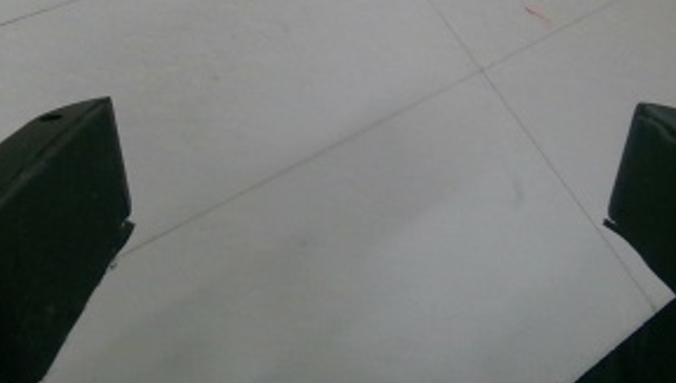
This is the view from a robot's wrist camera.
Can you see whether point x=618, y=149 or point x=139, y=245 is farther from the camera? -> point x=618, y=149
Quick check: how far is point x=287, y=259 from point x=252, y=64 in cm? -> 7.2 cm
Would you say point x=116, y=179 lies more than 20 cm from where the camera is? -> no
